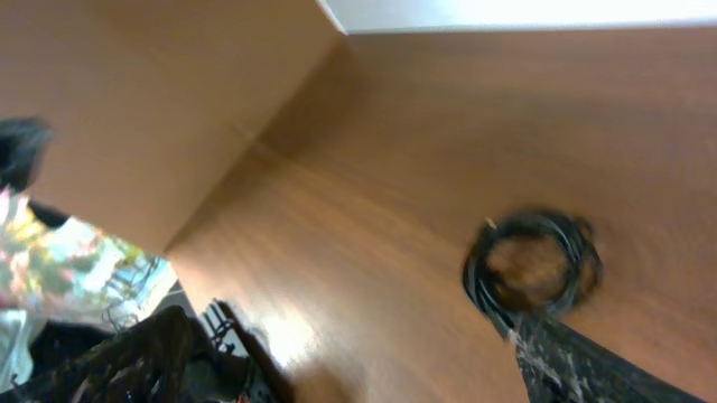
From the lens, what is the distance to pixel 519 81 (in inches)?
23.54

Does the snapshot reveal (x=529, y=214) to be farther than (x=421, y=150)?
No

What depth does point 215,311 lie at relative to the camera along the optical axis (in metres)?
0.67

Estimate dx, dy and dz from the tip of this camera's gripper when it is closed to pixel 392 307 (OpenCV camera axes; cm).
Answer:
(5.1, 11.3, 40.7)

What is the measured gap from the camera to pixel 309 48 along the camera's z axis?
1.04 meters

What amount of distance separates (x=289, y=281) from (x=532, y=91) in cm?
51.1

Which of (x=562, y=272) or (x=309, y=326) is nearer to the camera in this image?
(x=562, y=272)

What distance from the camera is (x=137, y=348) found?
0.07m

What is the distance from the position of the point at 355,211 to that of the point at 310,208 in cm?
11.6

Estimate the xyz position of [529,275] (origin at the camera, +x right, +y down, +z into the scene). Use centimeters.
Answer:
(20.4, 8.9, 42.5)

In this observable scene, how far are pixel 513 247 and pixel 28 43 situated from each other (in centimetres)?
92.7

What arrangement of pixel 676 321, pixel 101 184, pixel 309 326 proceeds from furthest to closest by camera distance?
1. pixel 101 184
2. pixel 309 326
3. pixel 676 321

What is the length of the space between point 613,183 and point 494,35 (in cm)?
40.2

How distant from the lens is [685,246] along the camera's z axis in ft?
1.18

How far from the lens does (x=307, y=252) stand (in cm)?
65.4

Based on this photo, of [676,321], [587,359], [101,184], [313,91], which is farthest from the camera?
[313,91]

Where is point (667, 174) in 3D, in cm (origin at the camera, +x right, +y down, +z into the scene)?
(34.8, -2.9, 40.2)

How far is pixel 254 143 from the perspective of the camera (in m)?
1.01

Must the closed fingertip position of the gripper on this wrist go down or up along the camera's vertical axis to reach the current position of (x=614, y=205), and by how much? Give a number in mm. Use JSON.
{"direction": "up", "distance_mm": 28}

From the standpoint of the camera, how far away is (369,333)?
0.50 meters

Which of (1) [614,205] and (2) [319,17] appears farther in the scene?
(2) [319,17]

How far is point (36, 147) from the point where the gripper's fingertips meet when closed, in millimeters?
322

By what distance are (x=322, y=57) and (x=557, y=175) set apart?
799 millimetres

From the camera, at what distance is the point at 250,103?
3.232 ft

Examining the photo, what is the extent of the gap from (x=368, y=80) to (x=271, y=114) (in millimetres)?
318

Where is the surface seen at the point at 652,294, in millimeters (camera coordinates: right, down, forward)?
(290, 93, 352)

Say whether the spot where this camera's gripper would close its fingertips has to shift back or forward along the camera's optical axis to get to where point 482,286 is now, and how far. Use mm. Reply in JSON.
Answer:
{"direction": "forward", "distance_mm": 326}
